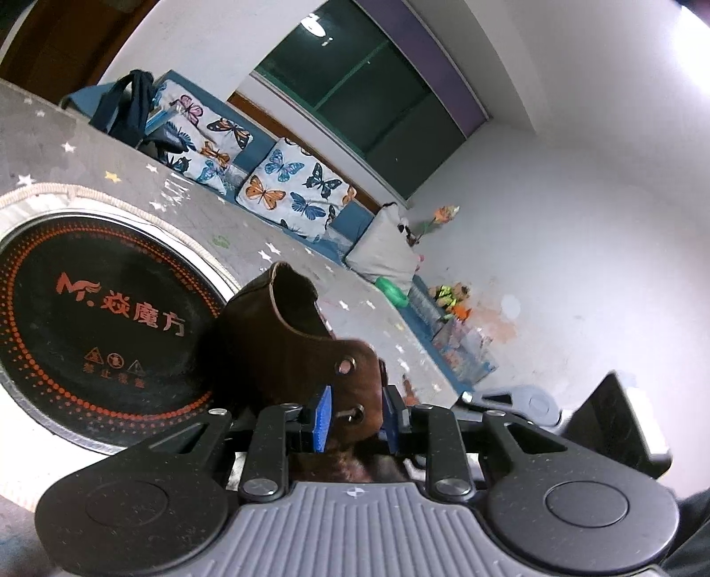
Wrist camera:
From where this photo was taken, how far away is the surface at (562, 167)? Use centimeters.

212.7 cm

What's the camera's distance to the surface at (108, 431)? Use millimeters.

131 mm

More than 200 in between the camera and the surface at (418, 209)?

No

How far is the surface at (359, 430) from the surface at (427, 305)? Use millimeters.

2308 mm

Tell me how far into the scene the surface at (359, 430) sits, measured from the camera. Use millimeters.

178 mm

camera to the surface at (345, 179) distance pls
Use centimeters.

266.8 cm

